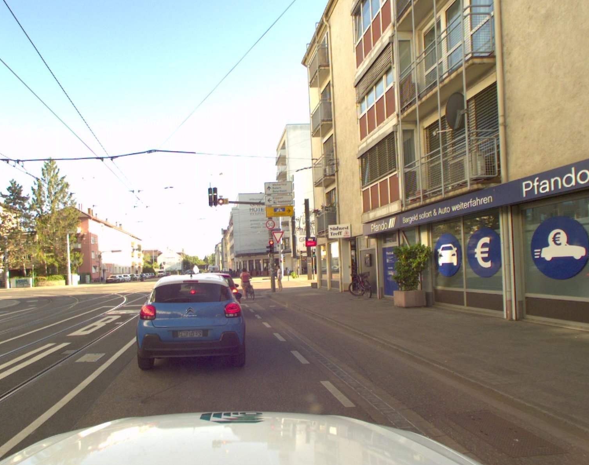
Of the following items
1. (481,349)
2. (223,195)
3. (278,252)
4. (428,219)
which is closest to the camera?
(481,349)

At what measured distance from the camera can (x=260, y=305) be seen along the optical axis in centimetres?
1644

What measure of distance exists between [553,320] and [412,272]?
4.12 meters

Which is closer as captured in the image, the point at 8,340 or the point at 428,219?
the point at 8,340

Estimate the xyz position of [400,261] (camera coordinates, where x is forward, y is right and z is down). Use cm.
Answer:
(1221, 306, 92)

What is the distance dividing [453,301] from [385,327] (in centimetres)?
340

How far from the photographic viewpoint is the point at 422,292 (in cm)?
1204

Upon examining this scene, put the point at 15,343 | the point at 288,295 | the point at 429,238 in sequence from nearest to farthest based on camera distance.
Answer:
the point at 15,343 → the point at 429,238 → the point at 288,295

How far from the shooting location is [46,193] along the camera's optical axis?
55.9 meters

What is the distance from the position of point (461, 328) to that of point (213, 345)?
17.5 feet

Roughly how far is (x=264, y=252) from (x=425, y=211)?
63773mm

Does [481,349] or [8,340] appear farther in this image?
[8,340]

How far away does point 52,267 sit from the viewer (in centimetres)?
5670

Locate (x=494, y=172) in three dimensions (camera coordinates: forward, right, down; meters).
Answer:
(9.64, 4.32, -1.26)

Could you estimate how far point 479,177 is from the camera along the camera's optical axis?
9.82m

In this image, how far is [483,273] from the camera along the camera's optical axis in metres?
10.2

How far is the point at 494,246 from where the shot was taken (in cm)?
987

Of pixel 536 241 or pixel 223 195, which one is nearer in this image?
pixel 536 241

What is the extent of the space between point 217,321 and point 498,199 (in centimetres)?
660

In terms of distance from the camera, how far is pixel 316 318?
1150 centimetres

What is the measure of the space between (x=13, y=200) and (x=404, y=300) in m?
62.2

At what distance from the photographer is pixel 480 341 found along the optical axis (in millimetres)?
6949

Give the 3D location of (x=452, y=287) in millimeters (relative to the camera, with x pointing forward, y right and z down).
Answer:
(11313, 4191, 1545)
